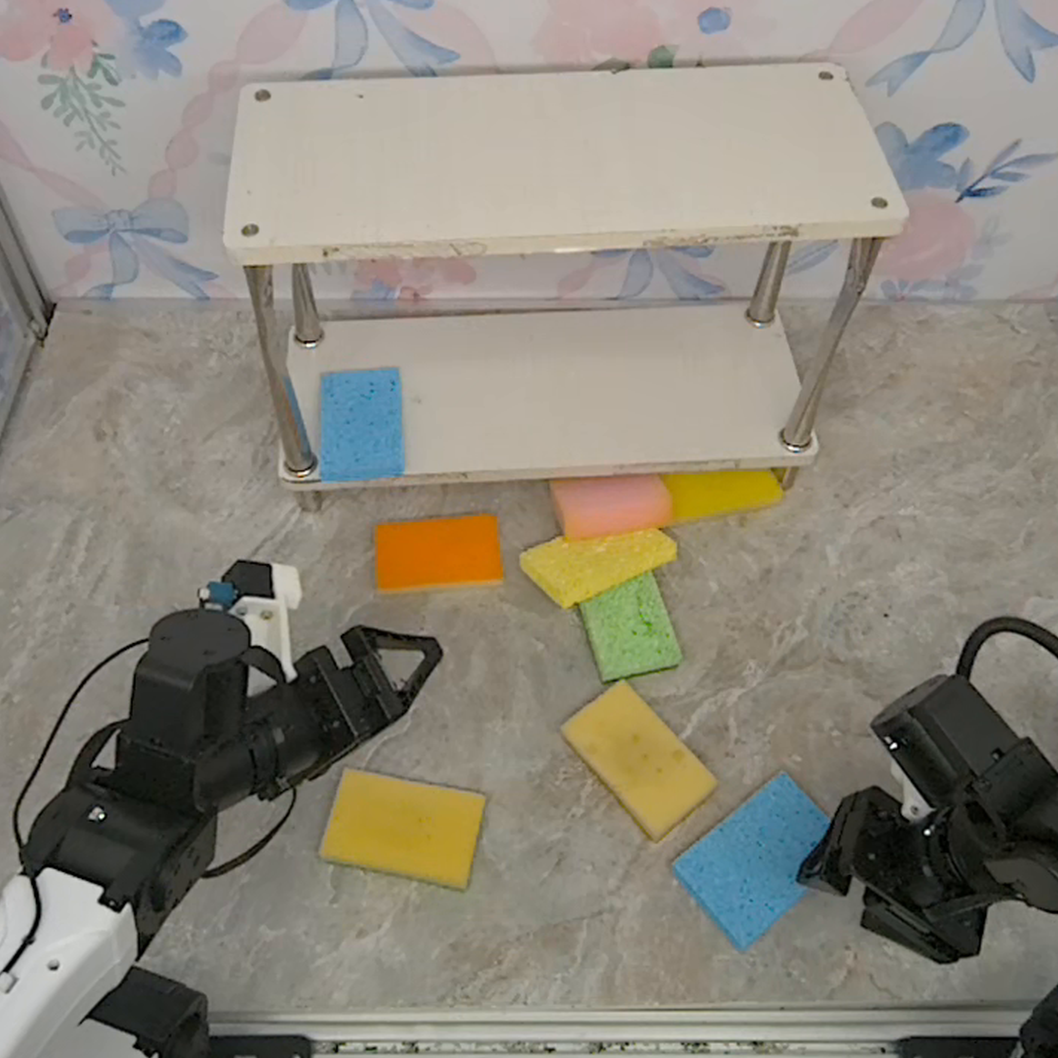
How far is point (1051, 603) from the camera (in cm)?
100.5
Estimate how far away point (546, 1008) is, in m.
0.80
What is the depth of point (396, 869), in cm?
85.1
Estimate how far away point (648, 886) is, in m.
0.85
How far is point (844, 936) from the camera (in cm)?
82.3
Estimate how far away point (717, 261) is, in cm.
123.0
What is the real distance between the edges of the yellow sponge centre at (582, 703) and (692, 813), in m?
0.12
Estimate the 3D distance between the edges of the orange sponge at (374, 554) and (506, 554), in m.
0.12
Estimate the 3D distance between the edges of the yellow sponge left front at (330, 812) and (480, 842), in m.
0.12
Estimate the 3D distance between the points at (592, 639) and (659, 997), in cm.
28.2
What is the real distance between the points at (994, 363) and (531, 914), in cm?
74.7
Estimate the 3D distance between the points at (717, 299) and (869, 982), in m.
0.71
